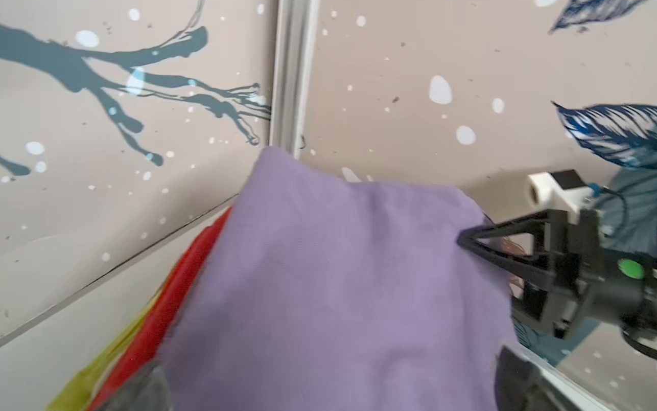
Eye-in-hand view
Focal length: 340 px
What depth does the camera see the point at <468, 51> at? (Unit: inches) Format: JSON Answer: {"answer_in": 14.8}
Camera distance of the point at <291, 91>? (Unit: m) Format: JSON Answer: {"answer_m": 0.531}
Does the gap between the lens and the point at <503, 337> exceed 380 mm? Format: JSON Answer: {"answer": false}
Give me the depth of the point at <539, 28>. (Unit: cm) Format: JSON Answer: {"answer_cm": 32.8}
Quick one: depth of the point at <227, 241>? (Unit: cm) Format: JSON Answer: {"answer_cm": 24.4}
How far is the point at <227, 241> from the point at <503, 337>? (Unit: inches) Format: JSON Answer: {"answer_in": 8.8}
